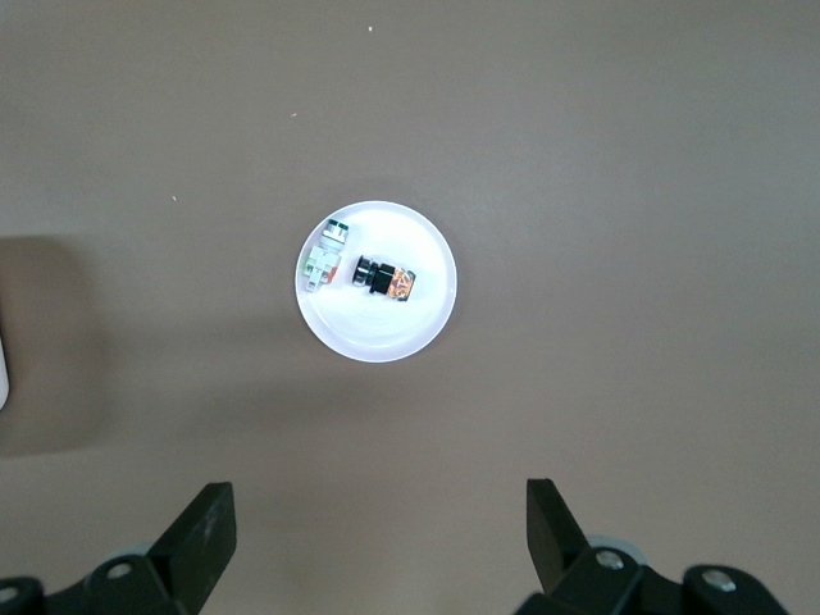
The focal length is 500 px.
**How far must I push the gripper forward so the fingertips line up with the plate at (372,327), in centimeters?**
42.5 centimeters

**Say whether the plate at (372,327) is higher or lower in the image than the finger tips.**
higher

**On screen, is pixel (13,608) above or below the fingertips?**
below

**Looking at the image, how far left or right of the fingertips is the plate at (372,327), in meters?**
0.033 meters to the left

